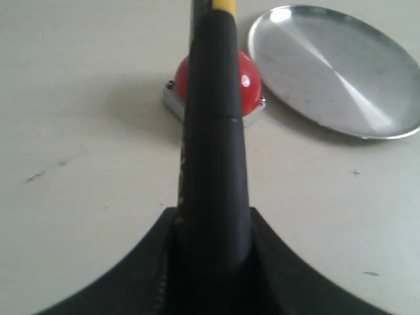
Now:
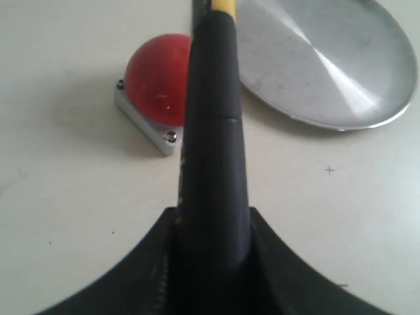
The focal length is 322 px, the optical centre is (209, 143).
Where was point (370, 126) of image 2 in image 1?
[388, 138]
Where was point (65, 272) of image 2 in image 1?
[118, 236]
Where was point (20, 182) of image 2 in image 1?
[80, 157]
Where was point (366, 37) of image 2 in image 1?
[381, 66]
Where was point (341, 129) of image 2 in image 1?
[363, 137]
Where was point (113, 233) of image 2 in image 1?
[160, 207]
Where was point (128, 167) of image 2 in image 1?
[173, 154]
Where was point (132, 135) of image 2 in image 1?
[177, 128]
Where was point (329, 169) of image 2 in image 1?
[355, 172]
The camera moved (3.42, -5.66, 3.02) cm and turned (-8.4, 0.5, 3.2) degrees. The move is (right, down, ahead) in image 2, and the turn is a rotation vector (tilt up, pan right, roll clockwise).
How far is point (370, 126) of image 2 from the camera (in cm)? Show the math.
Match in image 1: (388, 138)
Lens distortion: small
Without the rotation = (388, 138) rotated by (8.4, -0.5, -3.2) degrees = (385, 80)
Shift in y = 80 - 126 = -46 px
Pixels from centre = 80 - 143 = -63 px
Depth = (focal length * move down - pixels from centre * move ahead) / shift = (322 * (-5.66) - (-63) * 3.02) / (-46) = (-1822.52 - (-190.26)) / (-46) = -1632.26 / (-46) = 35.5 cm
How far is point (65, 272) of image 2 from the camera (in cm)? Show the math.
Match in image 1: (118, 236)
Lens distortion: small
Without the rotation = (118, 236) rotated by (8.4, -0.5, -3.2) degrees = (122, 192)
Shift in y = 192 - 272 = -80 px
Pixels from centre = 192 - 143 = 49 px
Depth = (focal length * move down - pixels from centre * move ahead) / shift = (322 * (-5.66) - 49 * 3.02) / (-80) = (-1822.52 - 147.98) / (-80) = -1970.5 / (-80) = 24.6 cm
